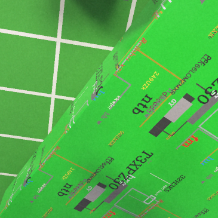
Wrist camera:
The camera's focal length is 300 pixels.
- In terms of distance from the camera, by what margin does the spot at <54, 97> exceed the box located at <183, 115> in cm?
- Depth difference is 2.4 centimetres.
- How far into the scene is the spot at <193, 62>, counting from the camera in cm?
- That's 12.8 centimetres.
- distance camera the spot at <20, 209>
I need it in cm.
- Looks like 17.8 centimetres.
